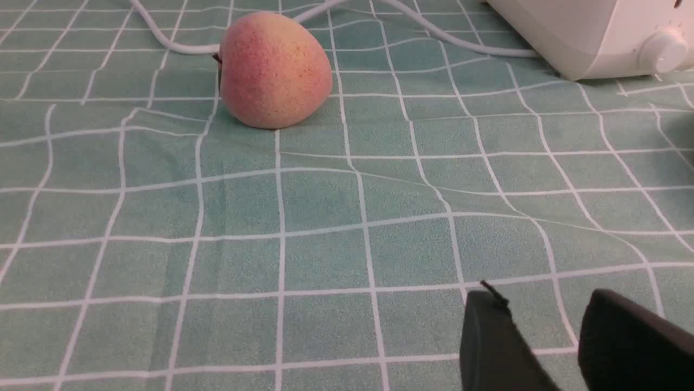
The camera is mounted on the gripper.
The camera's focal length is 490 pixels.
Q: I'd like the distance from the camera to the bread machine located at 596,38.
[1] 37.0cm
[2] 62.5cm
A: 1
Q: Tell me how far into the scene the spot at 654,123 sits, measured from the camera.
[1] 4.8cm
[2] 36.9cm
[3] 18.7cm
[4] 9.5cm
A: 2
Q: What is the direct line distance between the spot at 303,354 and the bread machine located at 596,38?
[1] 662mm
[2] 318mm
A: 2
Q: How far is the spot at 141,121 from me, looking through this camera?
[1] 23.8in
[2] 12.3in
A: 2
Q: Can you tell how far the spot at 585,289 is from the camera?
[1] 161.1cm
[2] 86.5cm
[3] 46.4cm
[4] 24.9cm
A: 4
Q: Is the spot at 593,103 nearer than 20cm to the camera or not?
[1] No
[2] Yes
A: 1
